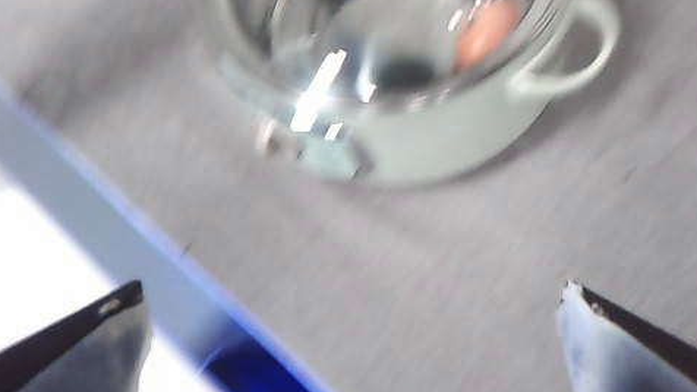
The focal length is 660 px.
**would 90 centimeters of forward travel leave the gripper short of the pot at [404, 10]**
no

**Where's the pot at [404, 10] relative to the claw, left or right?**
right

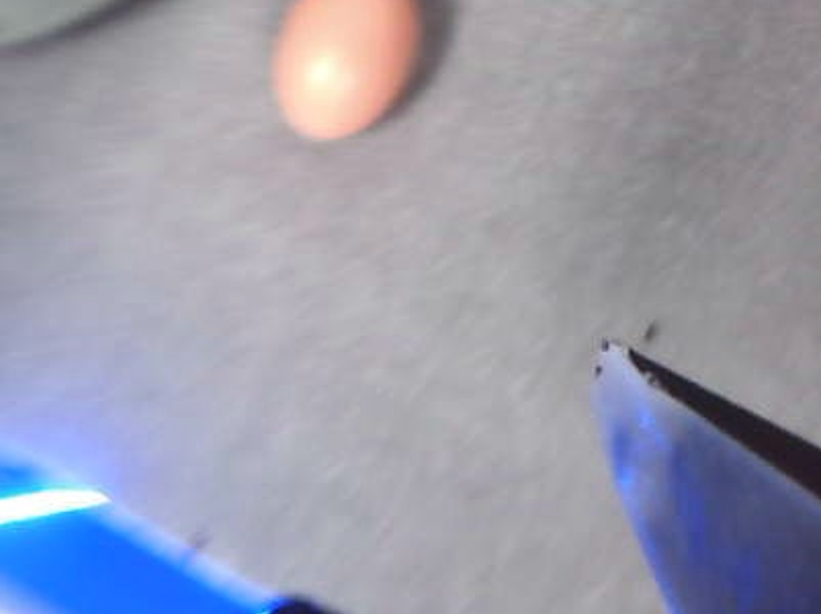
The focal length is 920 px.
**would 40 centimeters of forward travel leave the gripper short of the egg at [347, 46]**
no

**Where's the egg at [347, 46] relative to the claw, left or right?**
right

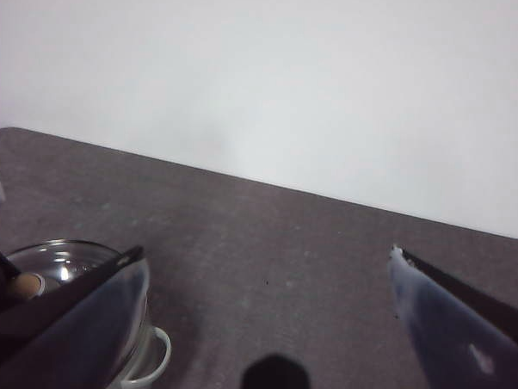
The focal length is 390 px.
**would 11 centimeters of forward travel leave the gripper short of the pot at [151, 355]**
yes

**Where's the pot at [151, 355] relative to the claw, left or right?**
left

